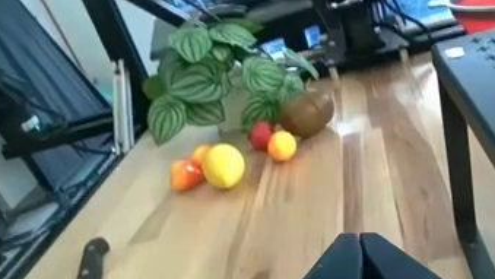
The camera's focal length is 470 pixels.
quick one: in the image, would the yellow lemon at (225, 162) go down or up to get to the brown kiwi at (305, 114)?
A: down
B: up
B
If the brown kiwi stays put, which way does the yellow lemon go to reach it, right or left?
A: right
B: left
A
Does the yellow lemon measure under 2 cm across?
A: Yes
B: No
B
